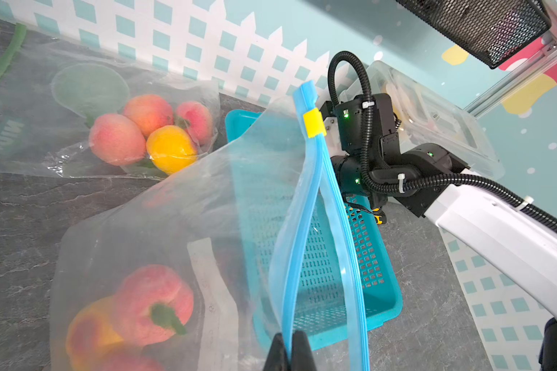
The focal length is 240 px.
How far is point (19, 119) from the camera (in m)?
0.343
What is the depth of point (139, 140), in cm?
36.6
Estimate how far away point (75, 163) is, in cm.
35.4
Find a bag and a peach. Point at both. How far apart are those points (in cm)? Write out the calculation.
Bag: at (55, 89), depth ≈ 38.4 cm
Peach: at (115, 137), depth ≈ 34.2 cm
Offset across the image ≈ 15.0 cm
Depth offset = 38.4 - 34.2 = 4.2 cm
Distance = sqrt(offset across the image^2 + depth offset^2) = sqrt(15.0^2 + 4.2^2) = 15.6 cm
